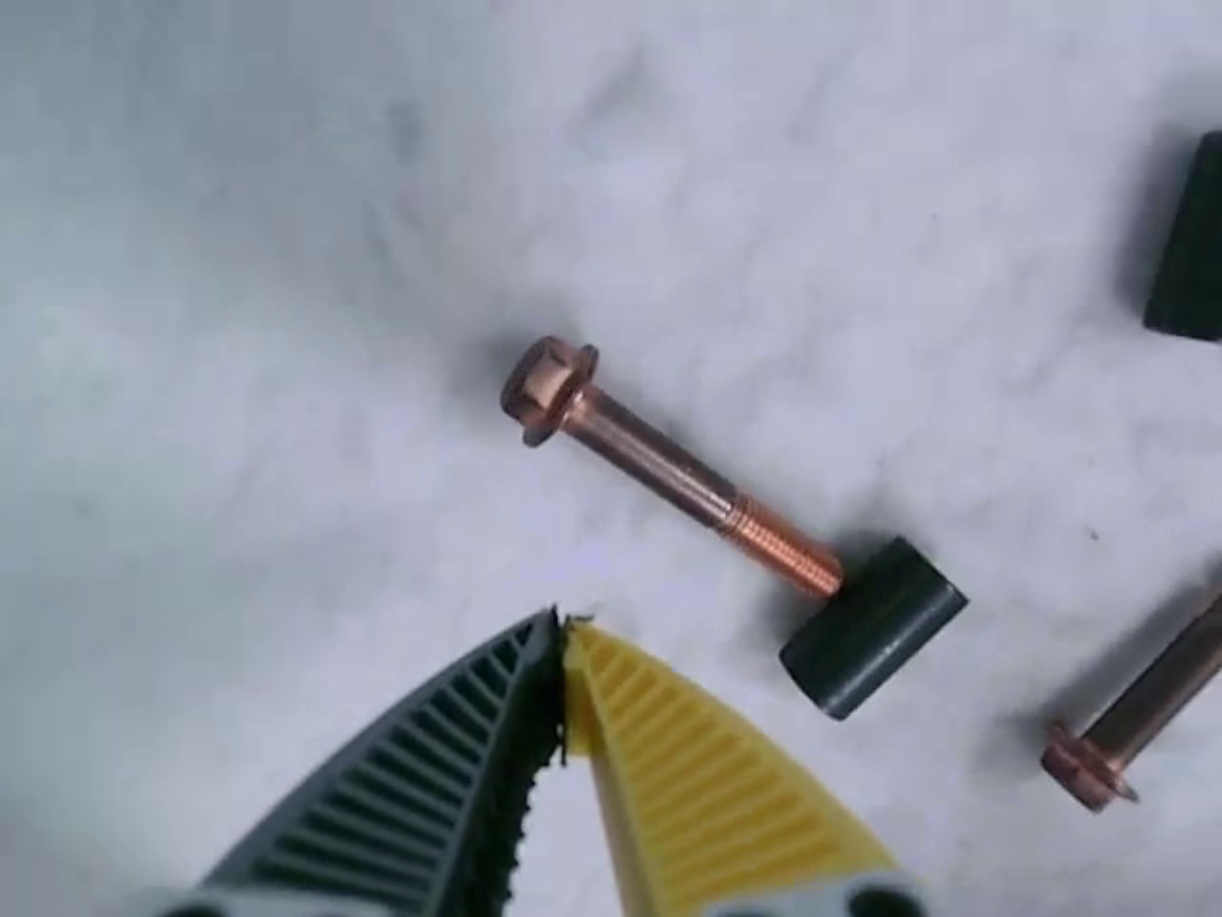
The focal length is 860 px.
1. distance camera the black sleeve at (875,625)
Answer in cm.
16.3 cm.
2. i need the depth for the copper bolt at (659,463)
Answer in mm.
156 mm.
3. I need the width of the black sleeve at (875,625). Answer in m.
0.018 m.
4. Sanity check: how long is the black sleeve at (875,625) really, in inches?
1.3 in.
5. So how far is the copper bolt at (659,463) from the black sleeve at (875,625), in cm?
5.2 cm.
